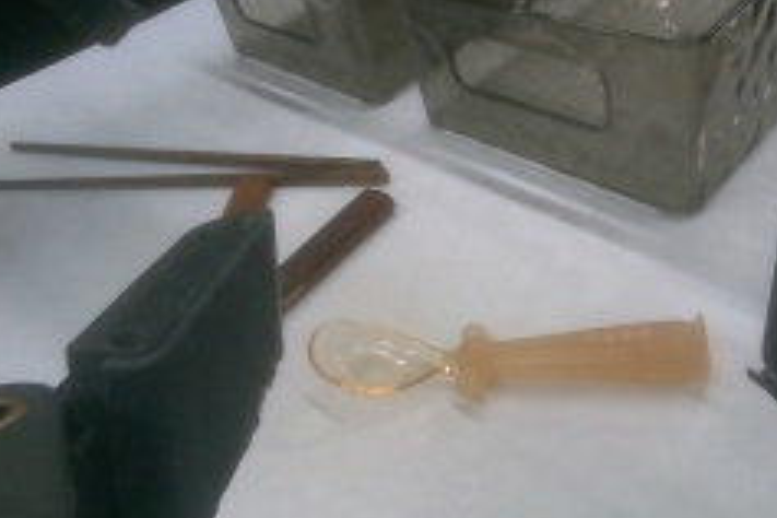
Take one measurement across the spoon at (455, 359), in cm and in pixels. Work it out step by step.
Actual size ≈ 13.5 cm
Opposite edges: (313, 361), (706, 357)
Apparent size = √((706 − 313)² + (361 − 357)²) = 393 px
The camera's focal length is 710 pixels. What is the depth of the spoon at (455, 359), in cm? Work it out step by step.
Depth = focal length × actual size / apparent size = 710 × 13.5 / 393 = 24.4 cm
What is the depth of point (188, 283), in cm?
7.6
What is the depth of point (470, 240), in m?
0.294
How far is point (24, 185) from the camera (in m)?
0.391
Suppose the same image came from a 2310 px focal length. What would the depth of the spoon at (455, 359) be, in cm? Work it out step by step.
Depth = focal length × actual size / apparent size = 2310 × 13.5 / 393 = 79.4 cm
